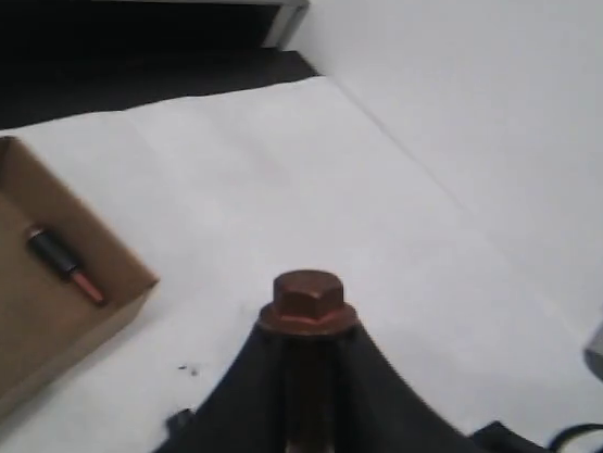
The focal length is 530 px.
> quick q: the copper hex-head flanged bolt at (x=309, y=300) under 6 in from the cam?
Yes.
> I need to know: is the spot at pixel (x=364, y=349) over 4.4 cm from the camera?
Yes.
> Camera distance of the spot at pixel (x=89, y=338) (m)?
0.325
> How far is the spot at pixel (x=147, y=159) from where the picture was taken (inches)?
19.7
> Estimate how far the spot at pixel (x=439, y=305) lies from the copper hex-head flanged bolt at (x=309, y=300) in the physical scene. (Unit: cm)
51.2
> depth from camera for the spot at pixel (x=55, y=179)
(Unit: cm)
36.8
